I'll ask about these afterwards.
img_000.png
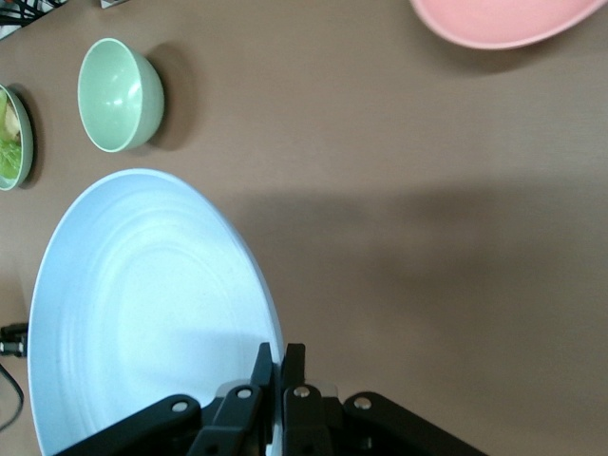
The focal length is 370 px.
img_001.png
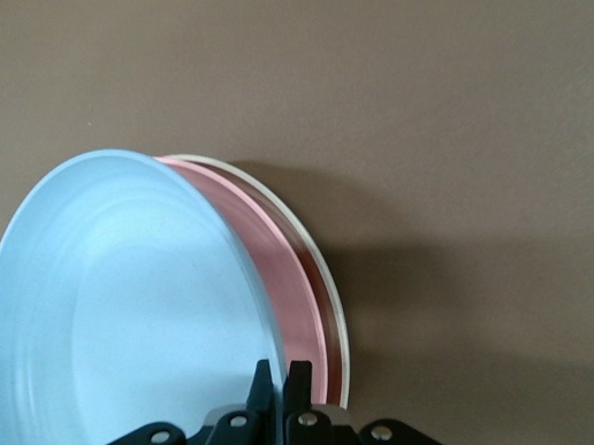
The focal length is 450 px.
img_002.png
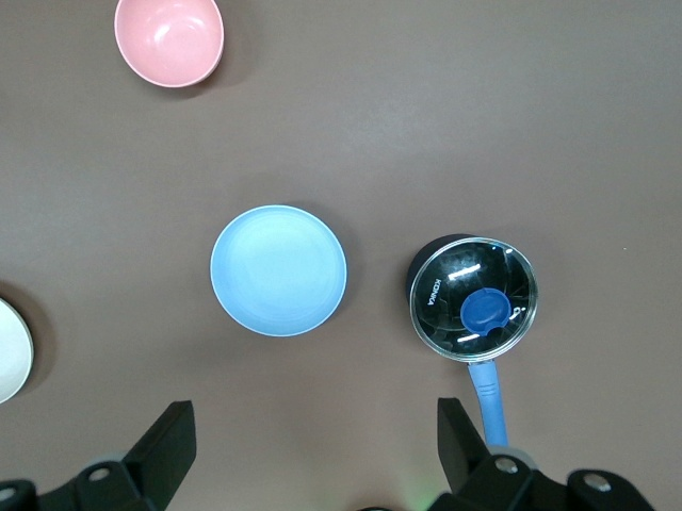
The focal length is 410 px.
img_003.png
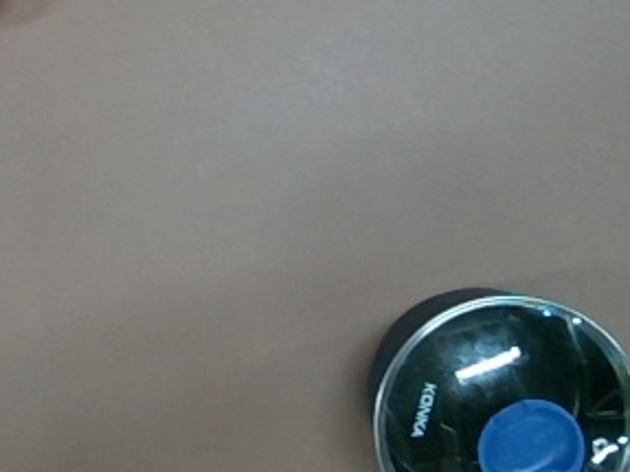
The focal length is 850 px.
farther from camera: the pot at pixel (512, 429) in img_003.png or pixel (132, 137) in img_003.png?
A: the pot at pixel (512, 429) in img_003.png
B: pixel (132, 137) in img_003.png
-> B
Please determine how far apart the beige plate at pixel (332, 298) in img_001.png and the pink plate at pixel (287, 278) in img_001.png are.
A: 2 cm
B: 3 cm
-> B
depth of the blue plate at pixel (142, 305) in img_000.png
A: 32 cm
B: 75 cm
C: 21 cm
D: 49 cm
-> C
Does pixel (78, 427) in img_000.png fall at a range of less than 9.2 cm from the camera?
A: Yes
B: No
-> B
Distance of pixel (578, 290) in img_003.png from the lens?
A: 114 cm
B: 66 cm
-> B
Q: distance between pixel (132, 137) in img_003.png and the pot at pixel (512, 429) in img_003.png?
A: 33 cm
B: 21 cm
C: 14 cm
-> A
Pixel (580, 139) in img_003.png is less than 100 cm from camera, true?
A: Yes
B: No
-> A
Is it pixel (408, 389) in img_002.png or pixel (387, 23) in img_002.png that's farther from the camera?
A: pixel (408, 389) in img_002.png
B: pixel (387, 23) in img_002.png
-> A
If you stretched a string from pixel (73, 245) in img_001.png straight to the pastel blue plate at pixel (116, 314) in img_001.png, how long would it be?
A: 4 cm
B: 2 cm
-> A
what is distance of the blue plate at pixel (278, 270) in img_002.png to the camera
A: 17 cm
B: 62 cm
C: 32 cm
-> B
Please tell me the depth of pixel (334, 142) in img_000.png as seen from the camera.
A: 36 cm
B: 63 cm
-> A
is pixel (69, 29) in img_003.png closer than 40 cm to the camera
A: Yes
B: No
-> B
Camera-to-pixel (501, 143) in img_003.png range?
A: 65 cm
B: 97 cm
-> A
